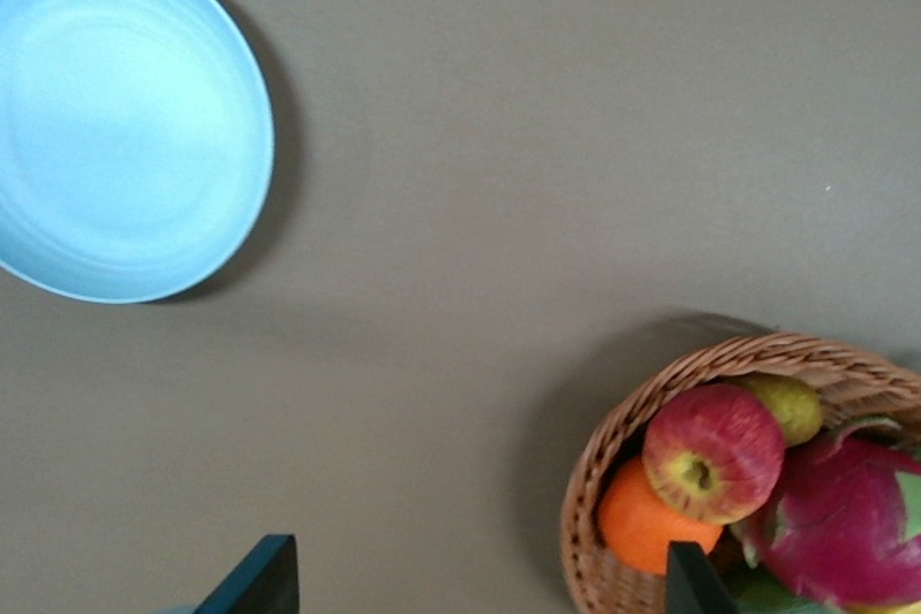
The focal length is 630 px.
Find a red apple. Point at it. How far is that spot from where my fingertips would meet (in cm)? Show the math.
Where the fingertips would meet: pixel (482, 576), depth ≈ 16.4 cm
Red apple: pixel (713, 445), depth ≈ 31.1 cm
Ahead = object depth - fingertip depth = 31.1 - 16.4 = 14.7 cm
Right of the fingertips ≈ 10.6 cm
Down from the fingertips ≈ -1.0 cm
Total distance = sqrt(ahead^2 + right^2 + down^2) = sqrt(14.7^2 + 10.6^2 + (-1.0)^2) = 18.2 cm
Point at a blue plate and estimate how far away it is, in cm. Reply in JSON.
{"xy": [138, 115], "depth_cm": 35.9}
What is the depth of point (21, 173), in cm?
36.4
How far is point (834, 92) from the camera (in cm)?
38.0
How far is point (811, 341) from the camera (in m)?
0.357
